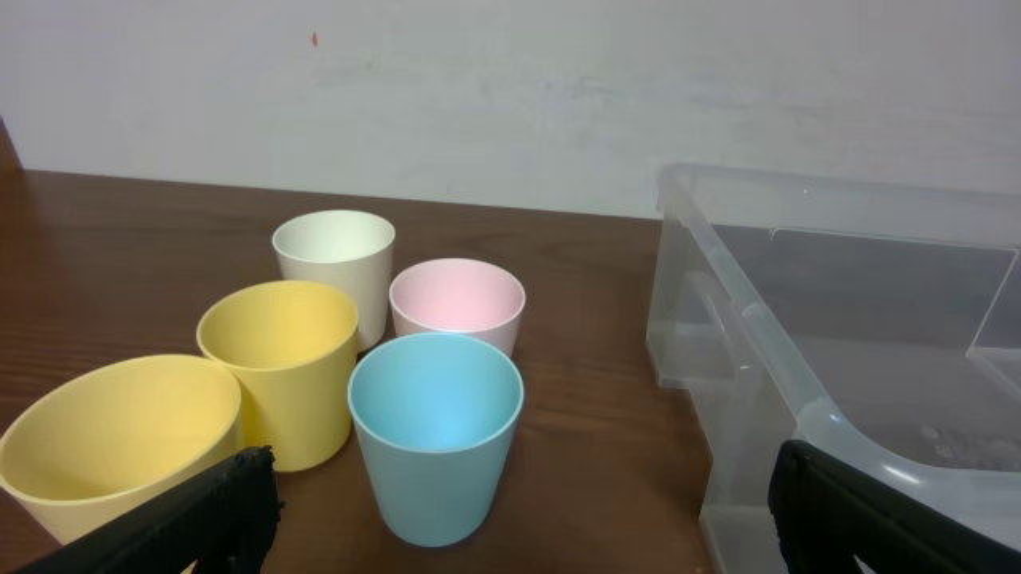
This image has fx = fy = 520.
1. Discarding the one that sits higher in the picture, which of the pink cup at [455, 295] or the blue cup at [437, 388] is kept?
The blue cup
2. To check whether a tray fits between them, you run a ruler from the yellow cup at [278, 327] toward the pink cup at [455, 295]. Which way in the picture does it point, left or right?
Right
3. The yellow cup at [278, 327] is not as close as the blue cup at [437, 388] to which side edge of the photo, right or left?
Right
